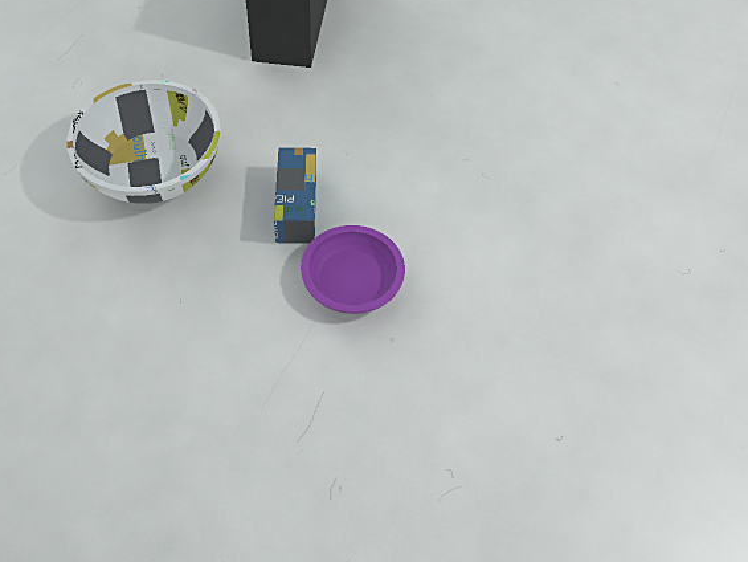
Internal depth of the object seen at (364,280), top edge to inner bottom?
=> 1.0 cm.
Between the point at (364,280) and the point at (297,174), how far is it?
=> 8.0 cm.
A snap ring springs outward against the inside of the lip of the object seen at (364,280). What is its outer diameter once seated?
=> 5.2 cm.
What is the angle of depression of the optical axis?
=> 57 degrees.
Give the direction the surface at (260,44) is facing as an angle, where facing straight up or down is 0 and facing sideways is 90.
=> 90 degrees.
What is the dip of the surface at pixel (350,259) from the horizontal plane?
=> 0 degrees.
